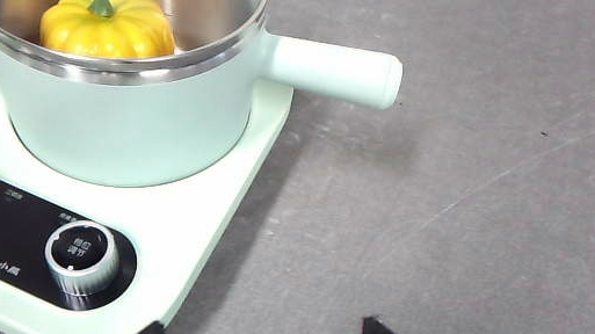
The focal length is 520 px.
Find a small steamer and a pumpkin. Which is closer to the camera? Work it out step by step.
Small steamer: at (136, 121), depth ≈ 26.6 cm
Pumpkin: at (108, 26), depth ≈ 31.0 cm
Comparison: 26.6 < 31.0
Answer: small steamer
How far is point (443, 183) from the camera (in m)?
0.415
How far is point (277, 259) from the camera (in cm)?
35.8
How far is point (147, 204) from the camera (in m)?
0.303
